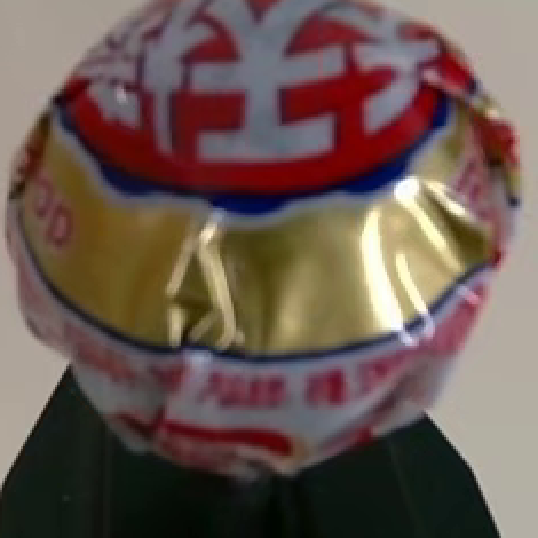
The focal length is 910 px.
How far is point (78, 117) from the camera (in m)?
0.062
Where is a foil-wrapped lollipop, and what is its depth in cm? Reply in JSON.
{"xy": [266, 186], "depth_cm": 5.7}
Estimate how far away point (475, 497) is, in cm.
6.8
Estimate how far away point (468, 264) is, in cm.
6.1
